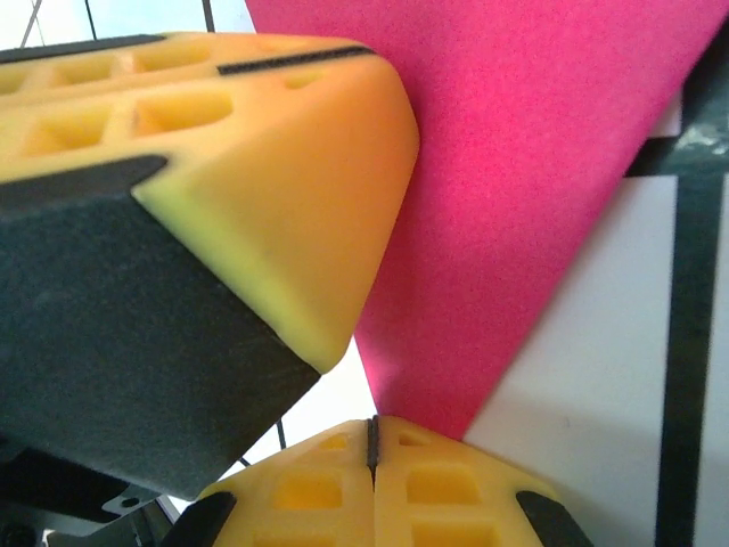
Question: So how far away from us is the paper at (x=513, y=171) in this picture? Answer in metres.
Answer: It's about 0.057 m away.

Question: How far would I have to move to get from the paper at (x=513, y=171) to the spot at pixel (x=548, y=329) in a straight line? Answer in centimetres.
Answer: They're about 2.2 cm apart.

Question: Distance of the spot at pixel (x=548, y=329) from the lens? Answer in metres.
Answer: Its depth is about 0.061 m.

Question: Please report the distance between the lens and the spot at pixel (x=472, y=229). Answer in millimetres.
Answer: The depth is 64 mm.

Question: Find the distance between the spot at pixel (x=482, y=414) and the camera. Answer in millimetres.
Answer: Maybe 73 mm.

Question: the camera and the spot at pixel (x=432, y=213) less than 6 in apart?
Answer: Yes

